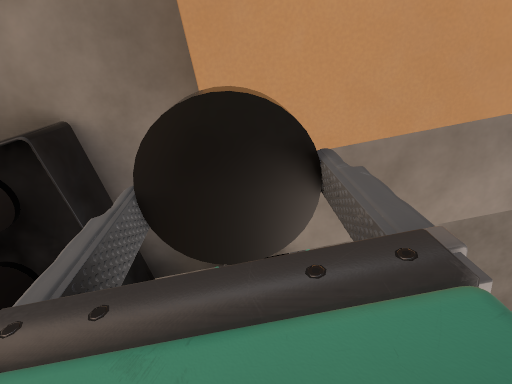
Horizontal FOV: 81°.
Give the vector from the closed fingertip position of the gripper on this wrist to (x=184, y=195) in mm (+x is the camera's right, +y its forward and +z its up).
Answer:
(-25, -18, -6)

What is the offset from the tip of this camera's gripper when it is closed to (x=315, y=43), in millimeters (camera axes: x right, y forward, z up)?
(88, 183, 178)

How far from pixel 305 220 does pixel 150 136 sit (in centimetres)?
9.8

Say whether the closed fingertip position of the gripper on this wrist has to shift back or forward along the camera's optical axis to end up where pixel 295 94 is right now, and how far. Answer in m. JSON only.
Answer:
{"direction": "forward", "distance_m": 0.206}

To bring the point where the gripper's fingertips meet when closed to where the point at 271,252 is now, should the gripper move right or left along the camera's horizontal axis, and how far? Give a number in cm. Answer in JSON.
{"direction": "right", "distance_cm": 2.4}

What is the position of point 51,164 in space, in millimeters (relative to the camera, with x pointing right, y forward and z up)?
(-334, 491, 45)

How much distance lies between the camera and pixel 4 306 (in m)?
0.564

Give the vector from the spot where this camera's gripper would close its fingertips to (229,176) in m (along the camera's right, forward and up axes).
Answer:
(0.000, -0.021, 0.004)

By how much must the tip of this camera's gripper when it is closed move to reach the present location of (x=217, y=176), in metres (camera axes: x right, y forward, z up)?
(-0.006, -0.021, 0.004)

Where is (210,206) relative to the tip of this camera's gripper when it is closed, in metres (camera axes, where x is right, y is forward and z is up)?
(-0.011, -0.014, -0.012)

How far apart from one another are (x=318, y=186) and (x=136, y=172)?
0.100 metres

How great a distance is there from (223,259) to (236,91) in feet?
0.327

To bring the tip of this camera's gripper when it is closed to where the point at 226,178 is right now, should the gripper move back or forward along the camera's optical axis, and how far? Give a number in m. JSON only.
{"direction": "back", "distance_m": 0.020}

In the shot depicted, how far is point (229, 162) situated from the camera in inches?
6.35

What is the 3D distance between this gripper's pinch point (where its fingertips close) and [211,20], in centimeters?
25.9

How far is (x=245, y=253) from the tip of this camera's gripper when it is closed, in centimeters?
4.3

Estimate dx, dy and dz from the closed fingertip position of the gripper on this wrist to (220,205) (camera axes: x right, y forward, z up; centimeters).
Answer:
(-0.5, -1.4, -1.2)

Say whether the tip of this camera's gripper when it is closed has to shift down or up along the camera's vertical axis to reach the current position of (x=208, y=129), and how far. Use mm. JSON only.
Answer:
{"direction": "up", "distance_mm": 28}

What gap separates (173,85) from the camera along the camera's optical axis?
56.3 cm

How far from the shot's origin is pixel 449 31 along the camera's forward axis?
374 millimetres
